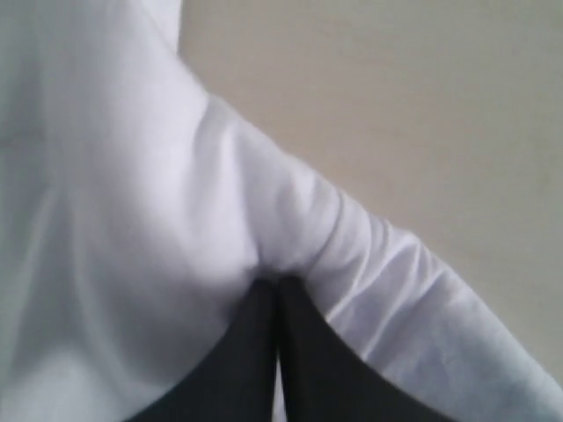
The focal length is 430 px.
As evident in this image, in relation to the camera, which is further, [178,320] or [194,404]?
[178,320]

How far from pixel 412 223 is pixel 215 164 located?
0.056m

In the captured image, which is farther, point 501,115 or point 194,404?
point 501,115

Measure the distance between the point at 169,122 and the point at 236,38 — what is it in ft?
0.089

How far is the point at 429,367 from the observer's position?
122 mm

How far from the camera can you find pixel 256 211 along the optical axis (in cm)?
11.5

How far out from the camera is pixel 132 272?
114 millimetres

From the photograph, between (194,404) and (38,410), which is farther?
(38,410)

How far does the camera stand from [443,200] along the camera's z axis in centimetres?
11.9

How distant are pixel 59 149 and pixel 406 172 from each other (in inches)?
3.58

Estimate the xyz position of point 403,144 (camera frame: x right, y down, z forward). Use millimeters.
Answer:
(33, -13, 116)

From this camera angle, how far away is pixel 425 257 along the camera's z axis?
0.391 ft

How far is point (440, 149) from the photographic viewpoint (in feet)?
0.382

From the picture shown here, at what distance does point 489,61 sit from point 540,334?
7.8 cm

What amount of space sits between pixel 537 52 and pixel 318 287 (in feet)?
0.275

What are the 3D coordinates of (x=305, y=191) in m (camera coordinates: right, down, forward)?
(0.007, 0.000, 0.114)

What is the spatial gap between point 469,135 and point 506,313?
0.170 ft

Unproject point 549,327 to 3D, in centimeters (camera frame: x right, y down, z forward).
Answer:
(7.7, 3.9, 12.5)

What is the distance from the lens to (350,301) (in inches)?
4.57

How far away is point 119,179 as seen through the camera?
110mm

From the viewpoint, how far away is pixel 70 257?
115 millimetres
